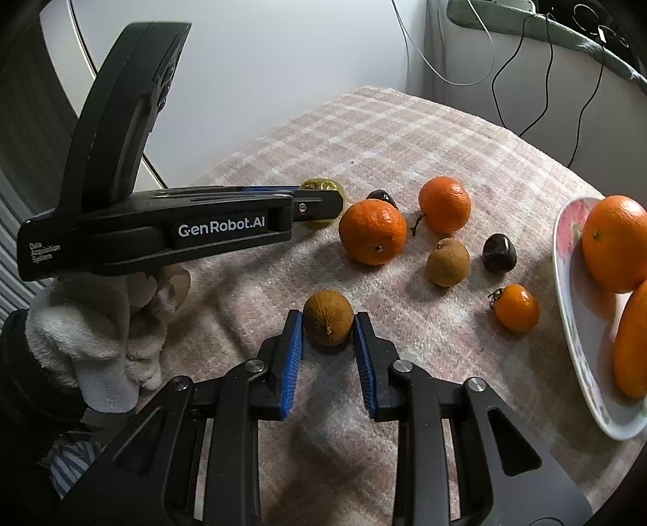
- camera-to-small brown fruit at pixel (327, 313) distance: 11.4 cm
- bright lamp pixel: bright lamp not found
